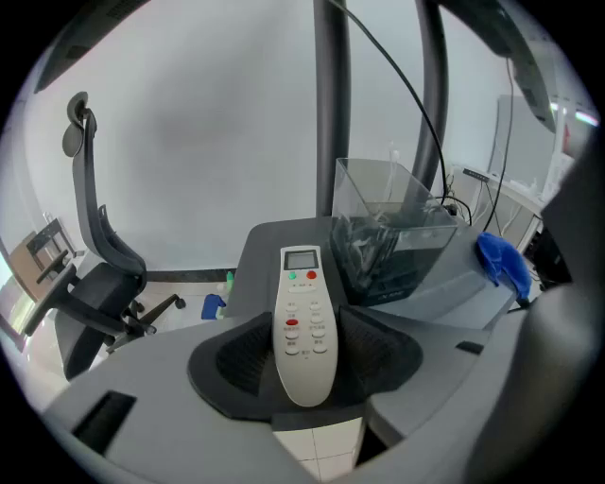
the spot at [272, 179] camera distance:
533 millimetres
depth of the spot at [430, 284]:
118 millimetres
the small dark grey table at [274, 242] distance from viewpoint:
189 millimetres
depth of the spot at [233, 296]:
122 millimetres
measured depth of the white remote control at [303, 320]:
83 millimetres
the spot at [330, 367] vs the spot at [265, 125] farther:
the spot at [265, 125]
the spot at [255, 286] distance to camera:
130 millimetres
